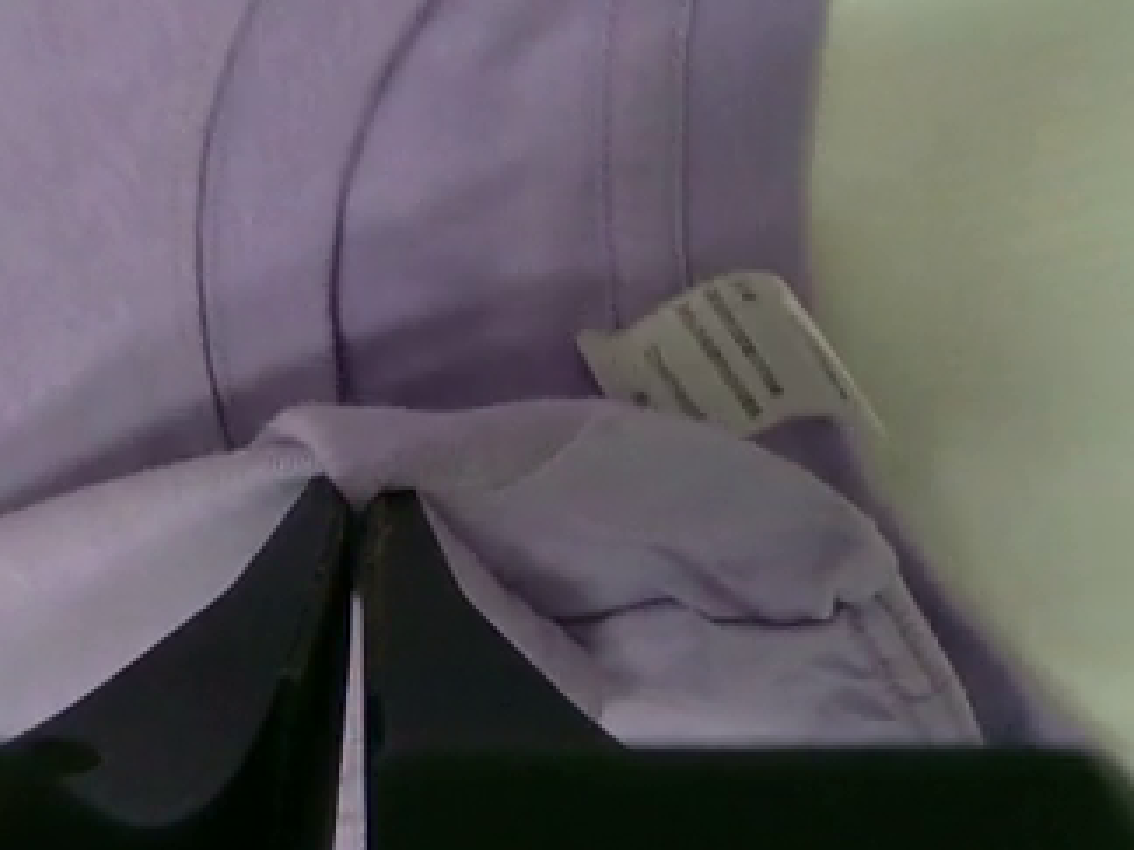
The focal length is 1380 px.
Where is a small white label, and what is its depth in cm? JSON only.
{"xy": [729, 351], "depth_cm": 19.1}
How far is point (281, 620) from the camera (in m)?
0.101
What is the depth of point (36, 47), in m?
0.189
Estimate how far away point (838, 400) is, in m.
0.191
